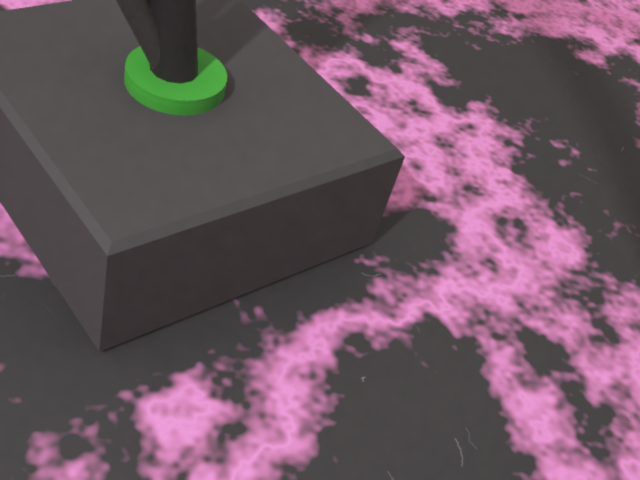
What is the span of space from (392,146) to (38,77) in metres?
0.10

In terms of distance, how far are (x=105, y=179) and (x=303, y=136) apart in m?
0.06

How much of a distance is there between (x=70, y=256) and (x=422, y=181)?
0.448 feet

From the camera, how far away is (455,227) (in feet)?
0.97

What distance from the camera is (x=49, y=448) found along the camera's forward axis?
0.21 meters

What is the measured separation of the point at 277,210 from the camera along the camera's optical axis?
0.23 meters

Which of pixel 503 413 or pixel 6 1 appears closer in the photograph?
pixel 503 413

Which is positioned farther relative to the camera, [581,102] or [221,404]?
[581,102]

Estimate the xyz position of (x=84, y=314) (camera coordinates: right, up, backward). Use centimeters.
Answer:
(-6.1, -1.9, -22.6)

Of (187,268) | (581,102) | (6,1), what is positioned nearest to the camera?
(187,268)

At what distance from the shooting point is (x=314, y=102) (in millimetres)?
260

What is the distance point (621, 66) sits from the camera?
1.338 ft

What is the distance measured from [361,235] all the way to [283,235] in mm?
37

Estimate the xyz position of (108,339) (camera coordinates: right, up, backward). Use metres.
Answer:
(-0.054, -0.026, -0.225)

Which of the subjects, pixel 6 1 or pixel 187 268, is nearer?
pixel 187 268

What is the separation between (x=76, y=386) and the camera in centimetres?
21.9

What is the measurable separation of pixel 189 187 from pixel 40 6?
88mm

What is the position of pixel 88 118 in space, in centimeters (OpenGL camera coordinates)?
(-6.1, 3.2, -23.2)

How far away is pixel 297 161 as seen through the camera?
0.783ft

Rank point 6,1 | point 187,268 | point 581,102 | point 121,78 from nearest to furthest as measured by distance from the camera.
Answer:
point 187,268, point 121,78, point 6,1, point 581,102

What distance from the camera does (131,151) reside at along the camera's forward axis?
0.23 metres

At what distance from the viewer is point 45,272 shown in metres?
0.24

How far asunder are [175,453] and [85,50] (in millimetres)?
119
